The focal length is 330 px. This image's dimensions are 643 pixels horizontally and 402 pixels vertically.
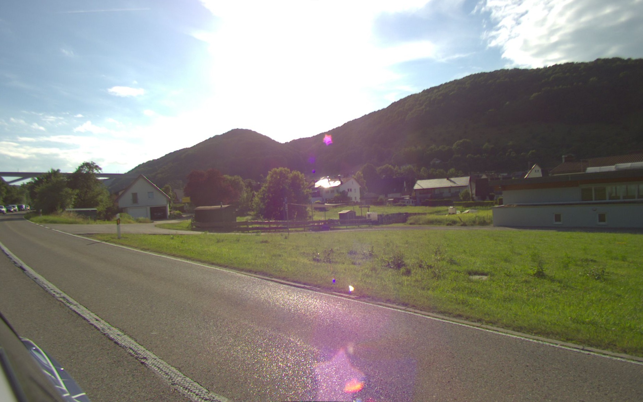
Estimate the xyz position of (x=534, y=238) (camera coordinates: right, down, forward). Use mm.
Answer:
(13421, 2276, 20543)

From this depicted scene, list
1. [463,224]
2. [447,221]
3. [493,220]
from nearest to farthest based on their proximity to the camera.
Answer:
1. [463,224]
2. [447,221]
3. [493,220]

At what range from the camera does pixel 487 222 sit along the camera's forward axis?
41.4 m

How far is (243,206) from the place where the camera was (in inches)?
2966

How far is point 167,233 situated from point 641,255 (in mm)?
24744

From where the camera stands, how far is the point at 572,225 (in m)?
30.1

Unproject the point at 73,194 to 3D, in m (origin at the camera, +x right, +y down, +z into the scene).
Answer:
(-30.90, -0.68, 42.56)

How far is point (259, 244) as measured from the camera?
16761 millimetres

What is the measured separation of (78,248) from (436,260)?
12.0 m

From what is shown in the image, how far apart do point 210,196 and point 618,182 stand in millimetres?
61274

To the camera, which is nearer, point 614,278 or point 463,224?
point 614,278

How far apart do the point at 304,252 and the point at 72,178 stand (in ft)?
157

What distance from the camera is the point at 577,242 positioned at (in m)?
17.5

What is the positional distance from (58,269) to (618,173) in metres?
38.2

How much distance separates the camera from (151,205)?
64733mm

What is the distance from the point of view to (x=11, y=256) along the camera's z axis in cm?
1019

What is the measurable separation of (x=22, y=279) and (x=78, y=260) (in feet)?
7.95

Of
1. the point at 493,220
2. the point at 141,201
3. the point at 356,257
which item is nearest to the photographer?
the point at 356,257

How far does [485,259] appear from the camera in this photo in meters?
10.1

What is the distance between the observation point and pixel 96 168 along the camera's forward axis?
164ft

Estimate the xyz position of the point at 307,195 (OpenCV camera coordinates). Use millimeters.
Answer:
(-1414, -660, 55415)

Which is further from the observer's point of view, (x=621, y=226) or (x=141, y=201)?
(x=141, y=201)

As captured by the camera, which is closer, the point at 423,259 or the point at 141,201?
the point at 423,259
